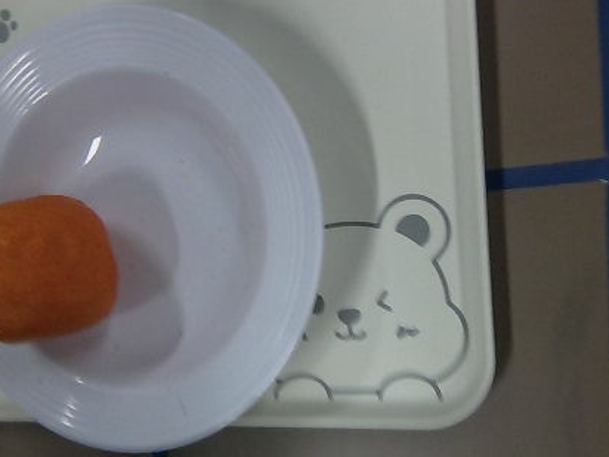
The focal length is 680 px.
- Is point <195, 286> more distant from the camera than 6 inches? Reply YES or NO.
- YES
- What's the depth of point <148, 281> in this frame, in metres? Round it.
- approximately 0.38 metres
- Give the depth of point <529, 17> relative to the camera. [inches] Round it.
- approximately 12 inches
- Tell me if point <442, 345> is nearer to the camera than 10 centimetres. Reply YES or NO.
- NO
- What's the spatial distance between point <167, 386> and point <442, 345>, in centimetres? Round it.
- approximately 14 centimetres
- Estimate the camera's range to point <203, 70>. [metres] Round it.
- approximately 0.34 metres
